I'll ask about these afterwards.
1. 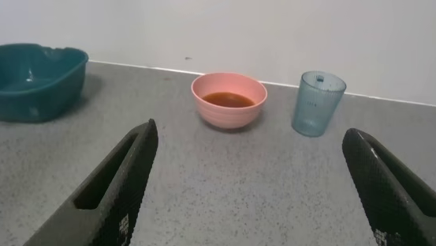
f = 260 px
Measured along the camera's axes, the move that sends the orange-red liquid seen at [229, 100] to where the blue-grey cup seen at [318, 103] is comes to 0.16 m to the right, 0.02 m down and 0.09 m back.
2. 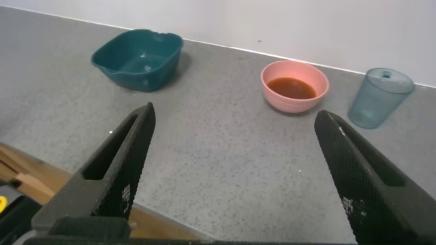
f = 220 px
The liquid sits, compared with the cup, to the left in the photo.
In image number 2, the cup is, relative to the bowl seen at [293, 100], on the right.
